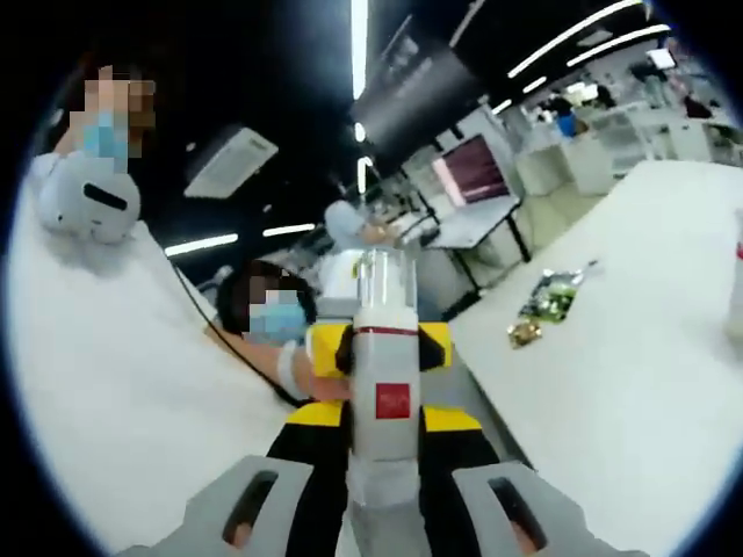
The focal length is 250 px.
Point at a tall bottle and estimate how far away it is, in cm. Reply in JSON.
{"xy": [386, 377], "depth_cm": 9.5}
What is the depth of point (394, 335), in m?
0.102
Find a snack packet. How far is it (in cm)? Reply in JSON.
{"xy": [546, 304], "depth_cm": 42.1}
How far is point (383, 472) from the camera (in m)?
0.079
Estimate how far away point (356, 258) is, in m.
0.218
